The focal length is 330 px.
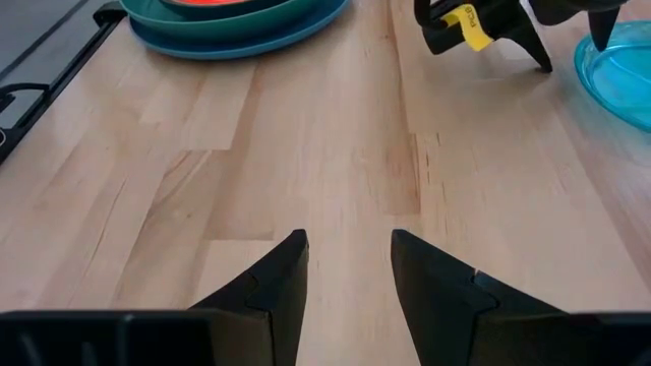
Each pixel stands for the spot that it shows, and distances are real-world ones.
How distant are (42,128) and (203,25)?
0.173 metres

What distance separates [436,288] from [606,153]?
23.4 cm

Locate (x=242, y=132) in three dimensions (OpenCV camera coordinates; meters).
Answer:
(-0.067, -0.042, 0.271)

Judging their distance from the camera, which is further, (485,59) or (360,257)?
(485,59)

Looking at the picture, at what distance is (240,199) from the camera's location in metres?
0.230

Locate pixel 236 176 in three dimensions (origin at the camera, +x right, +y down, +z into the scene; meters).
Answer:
(-0.064, -0.006, 0.242)

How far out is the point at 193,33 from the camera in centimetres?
31.2

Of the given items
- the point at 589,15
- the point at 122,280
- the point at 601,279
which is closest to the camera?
the point at 601,279

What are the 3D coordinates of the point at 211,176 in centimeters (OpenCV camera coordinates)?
(-8.3, -0.6, 24.4)

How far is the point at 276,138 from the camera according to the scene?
0.262 metres

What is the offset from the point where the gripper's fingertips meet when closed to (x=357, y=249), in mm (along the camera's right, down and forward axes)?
(10, 21, 91)

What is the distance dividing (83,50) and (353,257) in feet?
1.309

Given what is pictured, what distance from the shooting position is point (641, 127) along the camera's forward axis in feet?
0.772

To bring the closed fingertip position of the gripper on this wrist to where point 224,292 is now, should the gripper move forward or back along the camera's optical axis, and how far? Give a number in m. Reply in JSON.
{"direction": "back", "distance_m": 0.045}

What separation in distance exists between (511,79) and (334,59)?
16.0 centimetres

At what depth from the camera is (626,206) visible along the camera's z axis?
201mm

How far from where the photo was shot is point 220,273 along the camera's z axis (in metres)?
0.197

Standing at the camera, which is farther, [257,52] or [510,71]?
[257,52]

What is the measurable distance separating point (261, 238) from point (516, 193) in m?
0.167

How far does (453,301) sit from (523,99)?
25.8 centimetres

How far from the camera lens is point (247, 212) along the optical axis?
0.729 feet

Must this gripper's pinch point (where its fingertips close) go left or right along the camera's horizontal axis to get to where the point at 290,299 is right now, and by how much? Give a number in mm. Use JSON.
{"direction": "left", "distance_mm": 18}

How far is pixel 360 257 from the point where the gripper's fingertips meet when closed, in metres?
0.091

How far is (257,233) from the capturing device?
0.212 m

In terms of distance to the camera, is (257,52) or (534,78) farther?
(257,52)

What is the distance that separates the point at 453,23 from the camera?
260 mm

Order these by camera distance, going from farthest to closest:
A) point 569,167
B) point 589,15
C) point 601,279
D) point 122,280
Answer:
1. point 589,15
2. point 569,167
3. point 122,280
4. point 601,279
